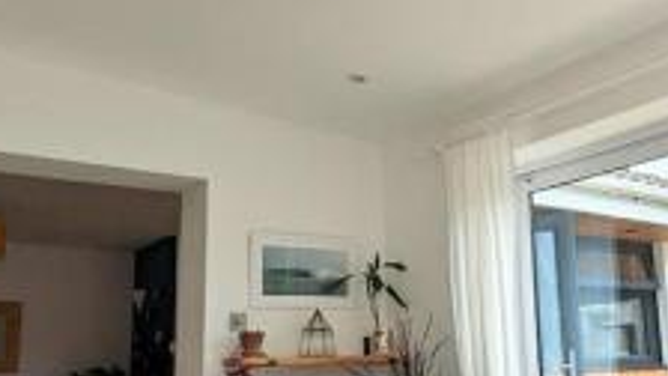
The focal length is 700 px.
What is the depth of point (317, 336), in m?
3.44
